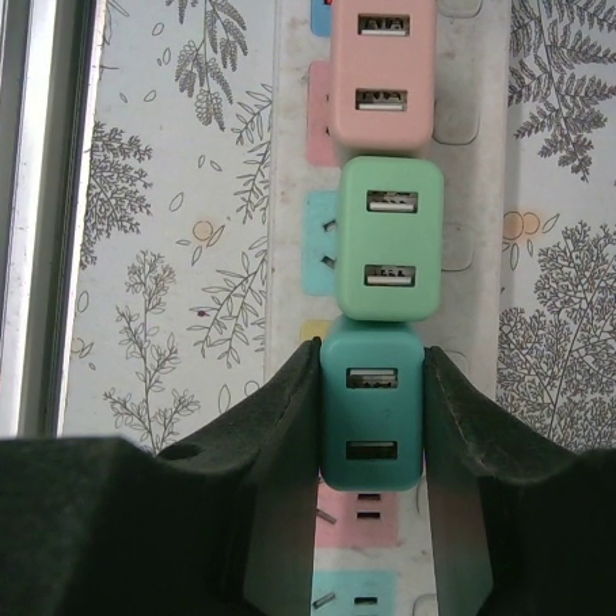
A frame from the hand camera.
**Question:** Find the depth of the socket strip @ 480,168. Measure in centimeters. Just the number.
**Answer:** 17.6

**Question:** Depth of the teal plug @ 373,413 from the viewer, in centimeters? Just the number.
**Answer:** 12.9

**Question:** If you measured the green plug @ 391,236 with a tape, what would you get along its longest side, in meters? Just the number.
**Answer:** 0.039

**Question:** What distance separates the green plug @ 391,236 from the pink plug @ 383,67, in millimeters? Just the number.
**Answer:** 40

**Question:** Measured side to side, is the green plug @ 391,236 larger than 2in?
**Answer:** nope

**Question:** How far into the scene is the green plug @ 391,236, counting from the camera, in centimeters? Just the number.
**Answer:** 12.9

